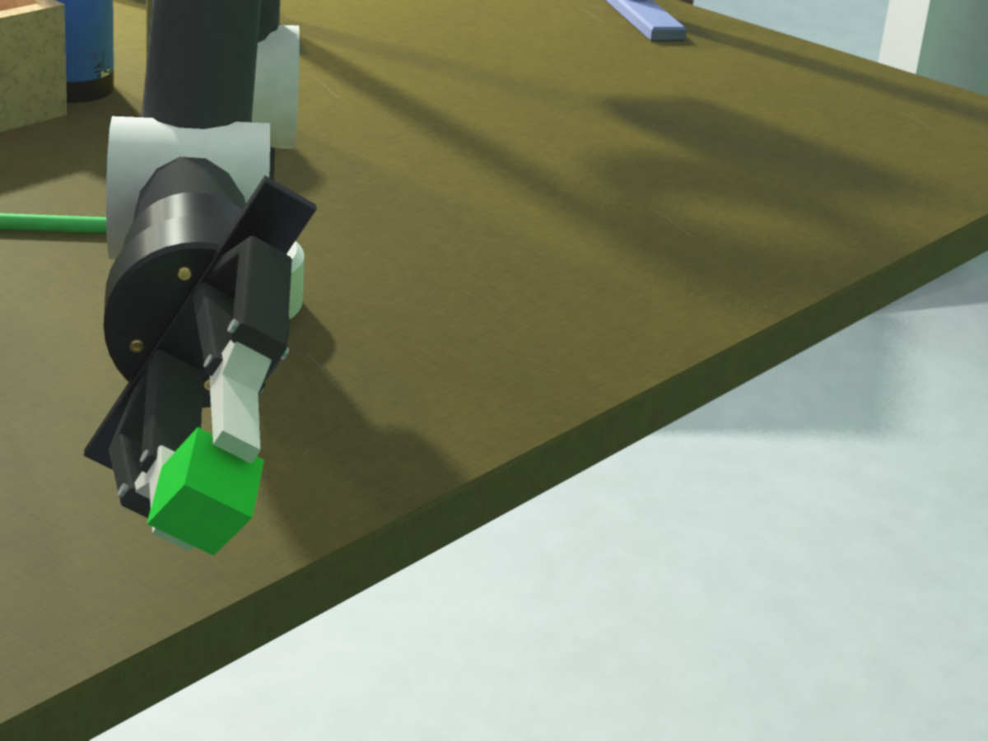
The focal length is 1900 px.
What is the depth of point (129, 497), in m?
0.64
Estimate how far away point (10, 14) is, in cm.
119.0
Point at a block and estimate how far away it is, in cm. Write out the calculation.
Location: (205, 493)
Edges: (183, 541), (226, 451)
Size in the image = √((226 - 183)² + (541 - 451)²) = 100 px
Physical size ≈ 3.1 cm
Depth = focal length · physical size / size in the image = 1900 · 3.1 / 100 = 58.9 cm
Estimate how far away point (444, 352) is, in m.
0.99
